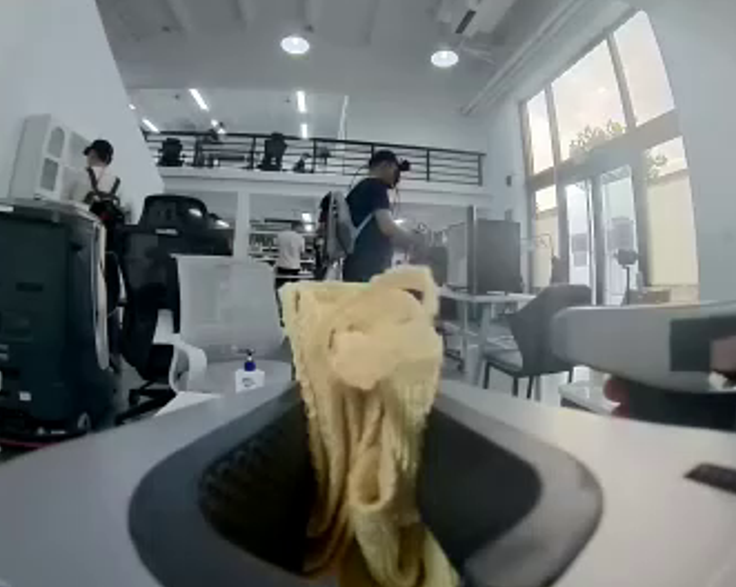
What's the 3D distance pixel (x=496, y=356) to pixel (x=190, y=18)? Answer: It's about 756 cm.
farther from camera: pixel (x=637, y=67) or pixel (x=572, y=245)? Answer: Pixel (x=572, y=245) is farther.
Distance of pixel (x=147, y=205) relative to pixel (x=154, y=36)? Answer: It's about 676 cm.
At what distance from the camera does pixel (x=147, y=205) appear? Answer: Its depth is about 130 cm.
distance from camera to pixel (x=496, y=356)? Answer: 186 cm.
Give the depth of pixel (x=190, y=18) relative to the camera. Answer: Maybe 464 cm.
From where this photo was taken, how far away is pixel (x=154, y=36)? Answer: I'd estimate 478 cm.
